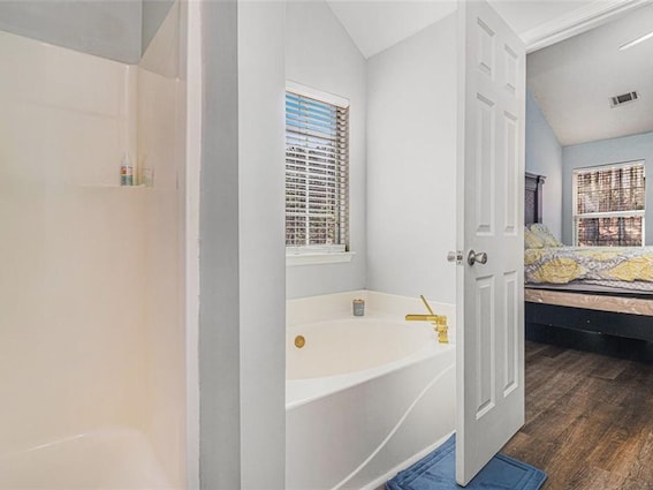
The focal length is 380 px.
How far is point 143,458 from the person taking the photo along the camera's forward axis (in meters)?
1.36

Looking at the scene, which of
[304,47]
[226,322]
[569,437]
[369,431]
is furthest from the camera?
[304,47]

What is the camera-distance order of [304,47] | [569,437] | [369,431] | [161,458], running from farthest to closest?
[304,47], [569,437], [369,431], [161,458]

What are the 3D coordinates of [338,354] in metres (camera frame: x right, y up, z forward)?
(0.08, -0.71, 2.50)

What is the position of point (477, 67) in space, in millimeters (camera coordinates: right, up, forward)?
(627, 737, 1584)

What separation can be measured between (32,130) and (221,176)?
0.94 meters

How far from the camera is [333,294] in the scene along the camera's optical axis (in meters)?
2.67

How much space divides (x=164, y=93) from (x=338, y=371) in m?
1.90

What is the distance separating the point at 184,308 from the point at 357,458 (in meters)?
0.94

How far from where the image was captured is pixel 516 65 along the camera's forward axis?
76.0 inches

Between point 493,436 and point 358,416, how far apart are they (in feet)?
2.28

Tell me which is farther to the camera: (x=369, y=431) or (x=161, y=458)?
(x=369, y=431)

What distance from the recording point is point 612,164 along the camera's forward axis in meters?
5.31

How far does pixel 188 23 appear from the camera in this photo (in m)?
0.99

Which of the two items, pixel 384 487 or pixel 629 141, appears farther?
pixel 629 141

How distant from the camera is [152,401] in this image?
4.52ft

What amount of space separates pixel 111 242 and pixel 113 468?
0.84m

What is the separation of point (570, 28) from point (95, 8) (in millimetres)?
2286

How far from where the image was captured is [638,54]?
3.99m

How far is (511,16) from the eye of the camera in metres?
2.15

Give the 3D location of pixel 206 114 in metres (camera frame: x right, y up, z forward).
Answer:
(-0.30, 0.32, 0.96)

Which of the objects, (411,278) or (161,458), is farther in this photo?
(411,278)

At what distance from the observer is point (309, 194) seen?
8.59 ft
